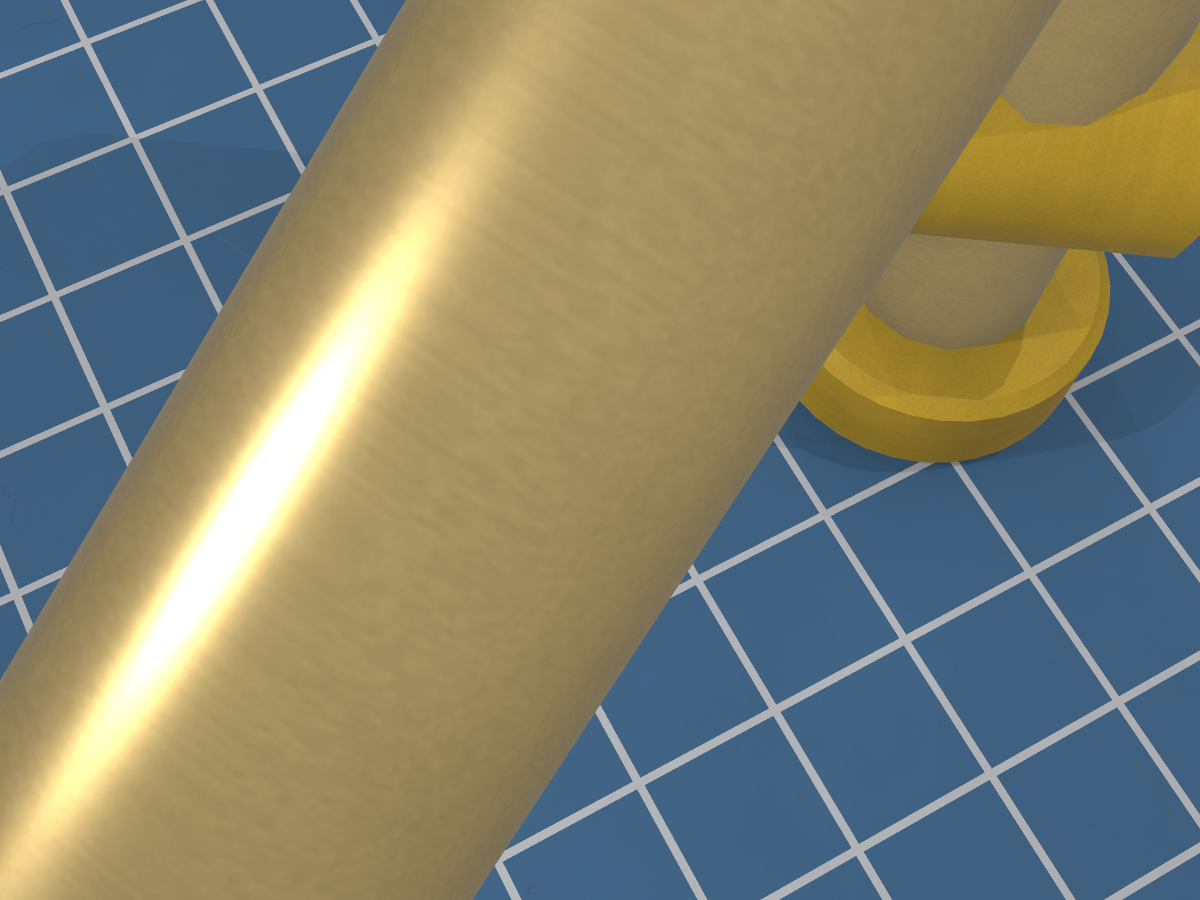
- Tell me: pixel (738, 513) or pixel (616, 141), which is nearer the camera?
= pixel (616, 141)
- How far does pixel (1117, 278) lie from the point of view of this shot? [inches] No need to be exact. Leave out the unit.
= 18
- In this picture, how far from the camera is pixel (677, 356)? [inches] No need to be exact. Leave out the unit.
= 5
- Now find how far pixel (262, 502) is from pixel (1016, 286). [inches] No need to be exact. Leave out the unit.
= 11
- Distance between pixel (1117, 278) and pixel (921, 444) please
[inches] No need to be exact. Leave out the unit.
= 4
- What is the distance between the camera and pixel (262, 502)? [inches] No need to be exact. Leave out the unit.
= 5
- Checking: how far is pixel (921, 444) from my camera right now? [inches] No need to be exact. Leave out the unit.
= 17
